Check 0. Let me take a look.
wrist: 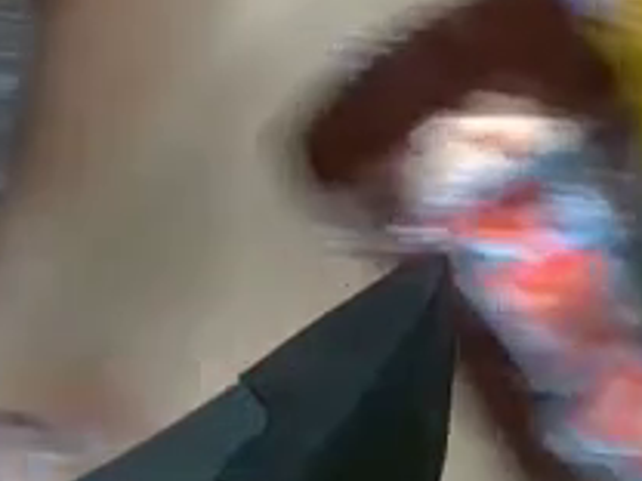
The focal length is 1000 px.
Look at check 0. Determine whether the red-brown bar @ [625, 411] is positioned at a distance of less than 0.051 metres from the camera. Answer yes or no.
no
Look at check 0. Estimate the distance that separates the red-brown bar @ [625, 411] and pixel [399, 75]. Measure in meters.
0.048
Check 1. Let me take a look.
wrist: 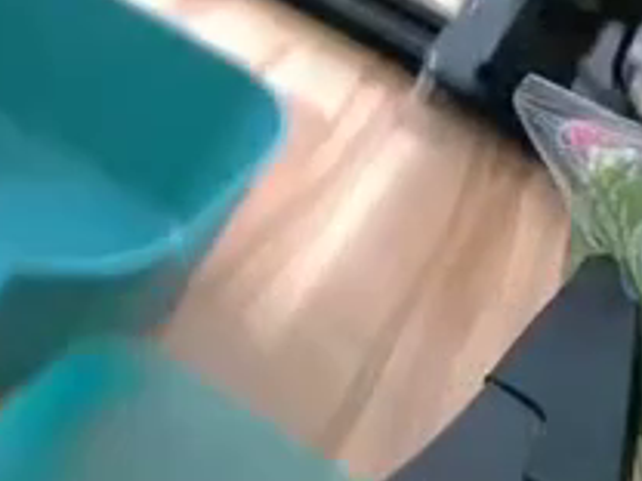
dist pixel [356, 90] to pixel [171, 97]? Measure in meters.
0.188
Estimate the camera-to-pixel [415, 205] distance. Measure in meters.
0.527
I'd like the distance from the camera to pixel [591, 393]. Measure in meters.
0.071
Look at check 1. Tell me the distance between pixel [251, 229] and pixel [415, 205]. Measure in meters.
0.098
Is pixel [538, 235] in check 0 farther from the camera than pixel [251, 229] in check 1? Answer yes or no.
no
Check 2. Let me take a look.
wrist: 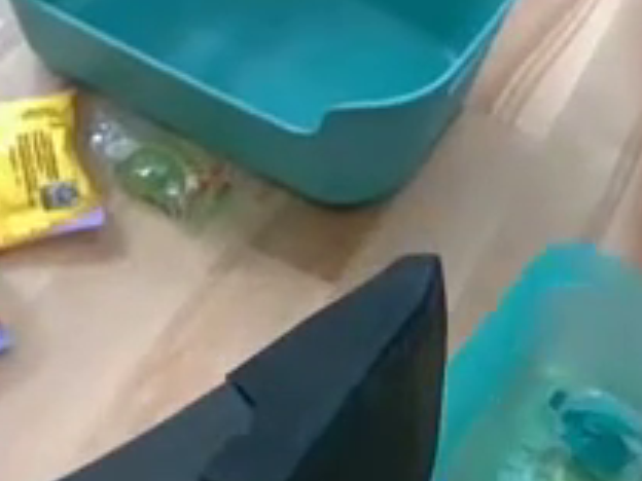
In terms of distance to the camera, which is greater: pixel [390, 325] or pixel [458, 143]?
pixel [458, 143]
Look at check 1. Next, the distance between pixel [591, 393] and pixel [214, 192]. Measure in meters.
0.359
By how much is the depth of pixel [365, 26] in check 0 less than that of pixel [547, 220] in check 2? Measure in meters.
0.297
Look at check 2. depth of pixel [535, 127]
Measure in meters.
0.463
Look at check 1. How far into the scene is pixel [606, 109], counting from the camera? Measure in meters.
0.617
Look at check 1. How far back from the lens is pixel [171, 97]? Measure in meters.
0.428
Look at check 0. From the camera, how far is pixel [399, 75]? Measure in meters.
0.120
